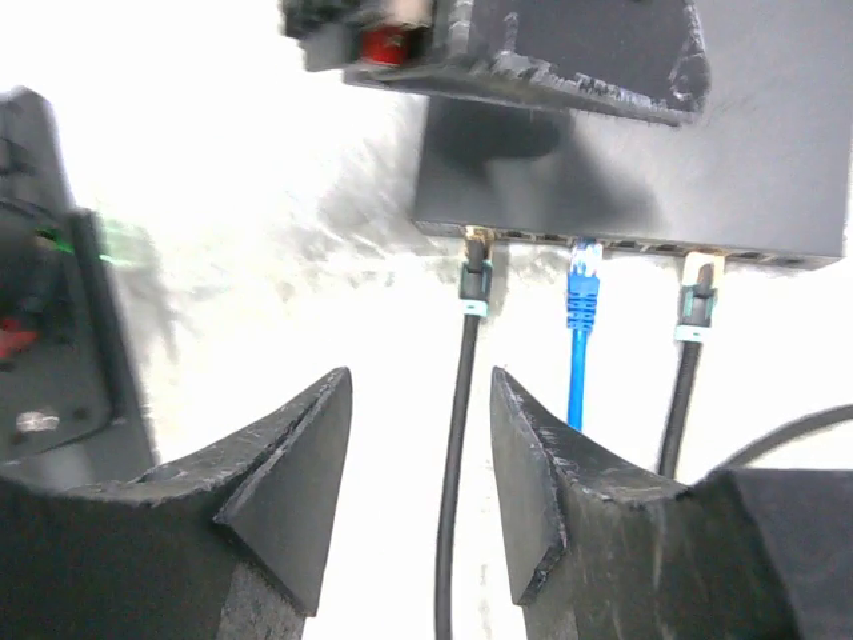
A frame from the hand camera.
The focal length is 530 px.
> Switching this landscape shot to portrait by rotating it 90 degrees to the left, is the blue plug at (581, 287) above or below the switch at (747, 160)?
below
> If you numbered the blue plug at (581, 287) and the switch at (747, 160) from right to left, which would get number 1: the switch at (747, 160) or the blue plug at (581, 287)?
the switch
